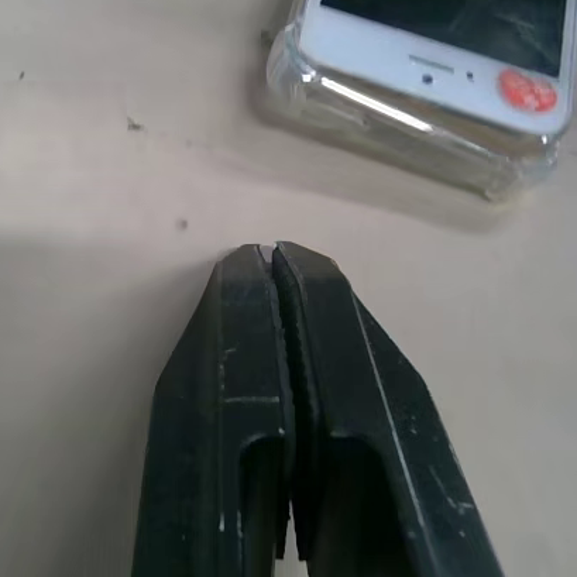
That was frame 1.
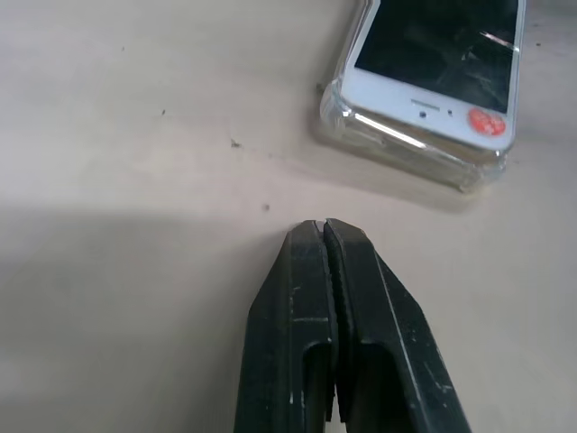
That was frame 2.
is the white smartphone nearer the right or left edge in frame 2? right
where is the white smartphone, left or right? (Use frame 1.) right
